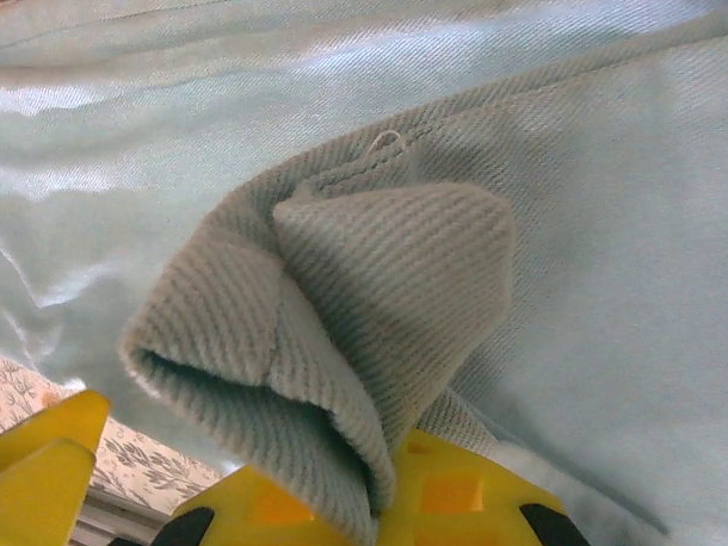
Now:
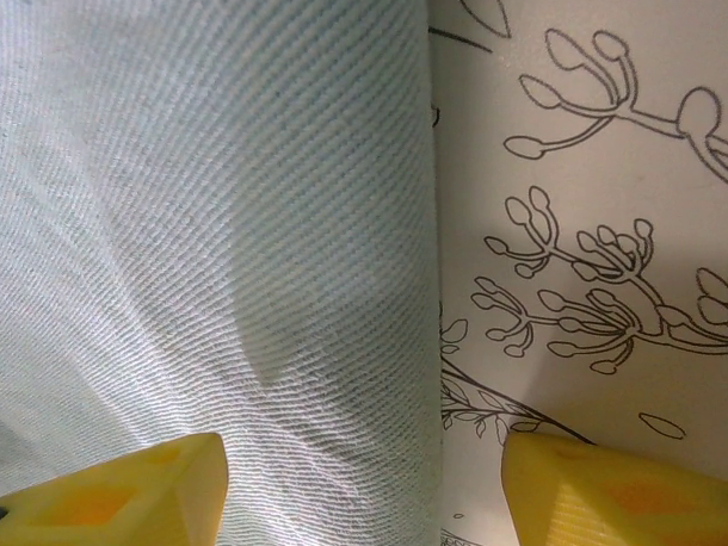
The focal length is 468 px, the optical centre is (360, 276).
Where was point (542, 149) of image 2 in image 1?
out of view
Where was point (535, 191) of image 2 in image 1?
out of view
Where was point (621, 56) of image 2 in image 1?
out of view
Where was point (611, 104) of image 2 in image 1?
out of view
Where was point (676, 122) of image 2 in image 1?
out of view
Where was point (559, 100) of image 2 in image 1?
out of view
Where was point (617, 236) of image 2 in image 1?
out of view
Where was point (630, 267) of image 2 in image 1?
out of view
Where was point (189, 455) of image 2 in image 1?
on the gripper
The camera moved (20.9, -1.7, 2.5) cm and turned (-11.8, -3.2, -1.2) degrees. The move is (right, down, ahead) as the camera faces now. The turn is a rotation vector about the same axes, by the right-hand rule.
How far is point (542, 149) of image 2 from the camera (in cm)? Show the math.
Same point in image 1: out of view, so can't triangulate
Depth ≈ 6.3 cm
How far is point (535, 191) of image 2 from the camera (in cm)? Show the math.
Same point in image 1: out of view, so can't triangulate
Depth ≈ 6.7 cm
